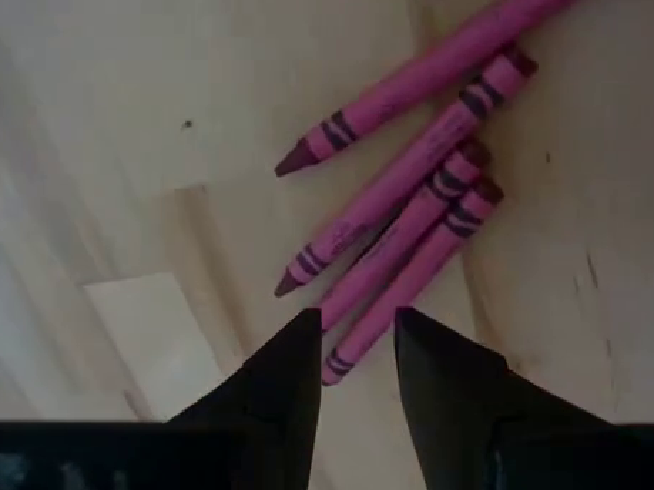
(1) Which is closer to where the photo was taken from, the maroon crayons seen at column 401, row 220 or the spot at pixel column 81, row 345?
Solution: The maroon crayons seen at column 401, row 220.
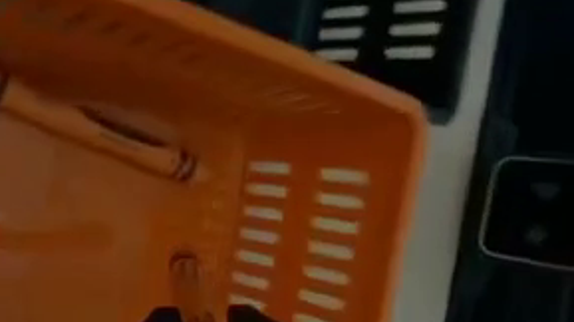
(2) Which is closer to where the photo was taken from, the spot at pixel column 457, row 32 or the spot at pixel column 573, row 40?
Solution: The spot at pixel column 457, row 32.
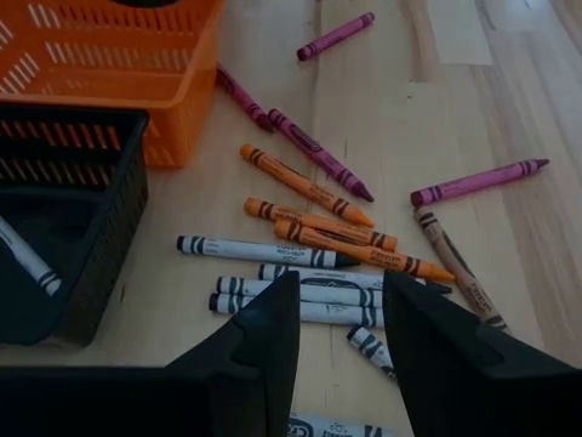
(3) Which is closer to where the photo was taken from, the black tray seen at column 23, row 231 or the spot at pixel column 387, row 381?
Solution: The spot at pixel column 387, row 381.
